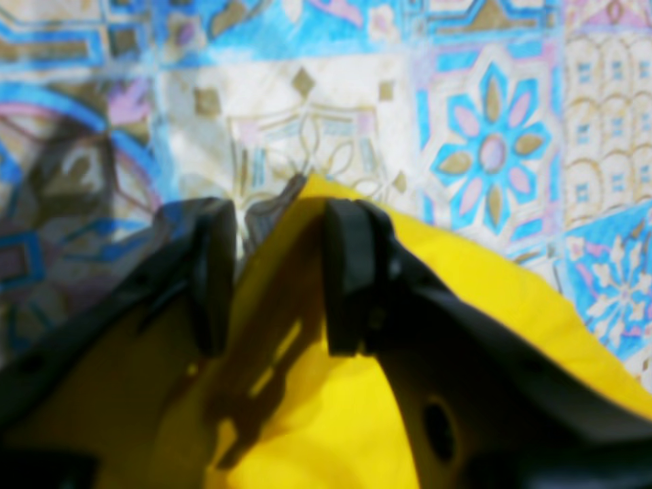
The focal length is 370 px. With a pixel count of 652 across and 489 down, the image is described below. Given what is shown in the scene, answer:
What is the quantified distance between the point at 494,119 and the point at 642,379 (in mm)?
203

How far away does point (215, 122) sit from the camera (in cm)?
11.3

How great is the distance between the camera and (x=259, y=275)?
113mm

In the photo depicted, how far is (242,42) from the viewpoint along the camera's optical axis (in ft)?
0.376

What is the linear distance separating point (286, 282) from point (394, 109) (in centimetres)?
7.9

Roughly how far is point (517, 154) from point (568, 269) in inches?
2.75

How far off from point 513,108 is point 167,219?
15.5 cm

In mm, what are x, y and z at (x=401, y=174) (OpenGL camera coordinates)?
(29, 27, -148)

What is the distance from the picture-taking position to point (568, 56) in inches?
7.30

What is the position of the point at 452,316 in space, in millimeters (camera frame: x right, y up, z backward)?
(23, -13, -71)

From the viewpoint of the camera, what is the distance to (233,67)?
11.4 cm

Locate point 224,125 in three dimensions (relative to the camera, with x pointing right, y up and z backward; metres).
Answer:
(-0.032, 0.037, -0.114)

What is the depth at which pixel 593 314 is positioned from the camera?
0.703 ft

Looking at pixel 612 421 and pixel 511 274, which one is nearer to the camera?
pixel 612 421

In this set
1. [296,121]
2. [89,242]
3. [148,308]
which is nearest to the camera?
[148,308]

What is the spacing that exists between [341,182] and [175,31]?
0.071 metres

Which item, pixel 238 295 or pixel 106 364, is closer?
pixel 106 364

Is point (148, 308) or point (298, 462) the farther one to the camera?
point (298, 462)

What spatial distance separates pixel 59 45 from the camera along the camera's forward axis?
9.2 cm

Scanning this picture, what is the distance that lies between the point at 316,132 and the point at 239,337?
74mm

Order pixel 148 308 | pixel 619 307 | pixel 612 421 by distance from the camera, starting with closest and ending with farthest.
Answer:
pixel 612 421
pixel 148 308
pixel 619 307

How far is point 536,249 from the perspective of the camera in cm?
18.9

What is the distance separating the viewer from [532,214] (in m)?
0.185
